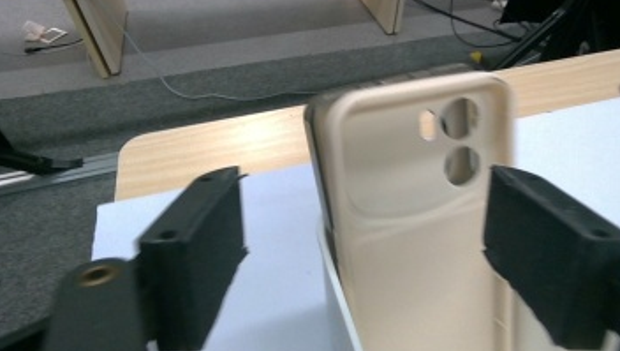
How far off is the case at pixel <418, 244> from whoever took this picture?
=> About 17.0 cm
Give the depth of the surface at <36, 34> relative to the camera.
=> About 170.4 cm
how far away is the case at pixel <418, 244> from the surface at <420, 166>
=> About 3.7 cm
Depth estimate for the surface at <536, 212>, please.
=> About 7.8 cm
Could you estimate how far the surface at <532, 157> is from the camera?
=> About 31.1 cm
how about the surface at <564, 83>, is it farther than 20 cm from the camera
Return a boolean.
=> True
